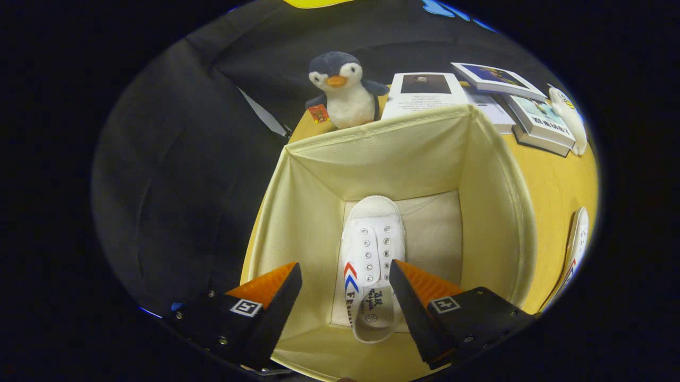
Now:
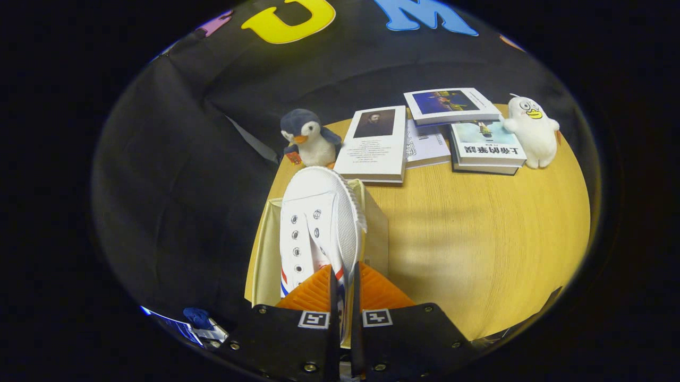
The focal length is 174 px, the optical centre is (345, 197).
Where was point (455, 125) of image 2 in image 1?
[514, 97]
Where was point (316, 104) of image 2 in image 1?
hidden
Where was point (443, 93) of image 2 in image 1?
[491, 70]
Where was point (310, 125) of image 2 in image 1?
[352, 66]
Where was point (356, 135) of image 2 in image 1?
[403, 91]
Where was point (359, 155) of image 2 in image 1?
[415, 108]
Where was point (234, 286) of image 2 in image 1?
[228, 277]
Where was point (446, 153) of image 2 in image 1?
[510, 122]
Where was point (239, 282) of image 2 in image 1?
[235, 272]
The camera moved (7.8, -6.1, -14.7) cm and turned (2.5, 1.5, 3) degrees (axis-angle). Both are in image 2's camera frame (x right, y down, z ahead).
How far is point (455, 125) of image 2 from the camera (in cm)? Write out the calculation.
Same point in image 1: (514, 97)
Lens distortion: too large to triangulate
Depth by eye ≈ 32.5 cm
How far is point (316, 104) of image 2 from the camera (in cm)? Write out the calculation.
Same point in image 1: hidden, so can't triangulate
Depth by eye ≈ 65.7 cm
